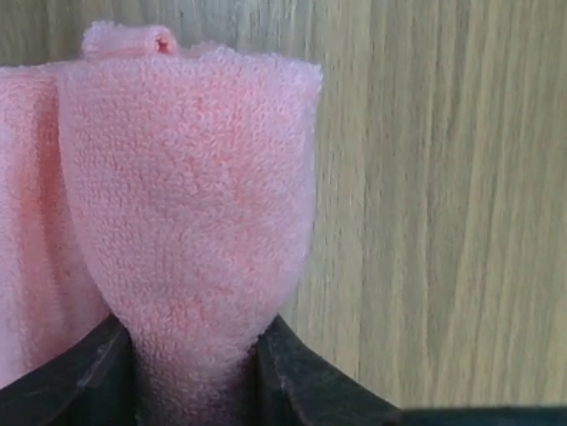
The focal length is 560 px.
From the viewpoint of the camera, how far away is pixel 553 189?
20.0 centimetres

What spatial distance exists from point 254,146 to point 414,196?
82 mm

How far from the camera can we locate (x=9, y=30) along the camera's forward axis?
0.13 metres

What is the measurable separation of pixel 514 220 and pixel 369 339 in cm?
6.4

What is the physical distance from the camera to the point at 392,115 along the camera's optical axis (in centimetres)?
17.2

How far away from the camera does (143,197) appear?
111 millimetres

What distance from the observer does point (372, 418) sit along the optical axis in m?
0.07

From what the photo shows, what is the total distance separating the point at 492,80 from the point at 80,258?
0.14 m

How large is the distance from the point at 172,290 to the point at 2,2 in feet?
0.26

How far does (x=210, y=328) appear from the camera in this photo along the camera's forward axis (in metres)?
0.12

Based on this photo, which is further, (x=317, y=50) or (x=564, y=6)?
(x=564, y=6)

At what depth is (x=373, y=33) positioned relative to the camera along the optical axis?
0.17 meters

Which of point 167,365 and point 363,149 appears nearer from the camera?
point 167,365

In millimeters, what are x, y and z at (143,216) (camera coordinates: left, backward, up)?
(29, -112, -1)

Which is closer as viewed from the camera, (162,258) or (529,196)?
(162,258)

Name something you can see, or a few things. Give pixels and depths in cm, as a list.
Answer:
- pink towel [186, 185]: 11.0 cm

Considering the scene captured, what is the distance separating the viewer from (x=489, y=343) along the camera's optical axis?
7.92 inches

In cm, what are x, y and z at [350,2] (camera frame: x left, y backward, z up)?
(-1.8, -16.2, 5.8)
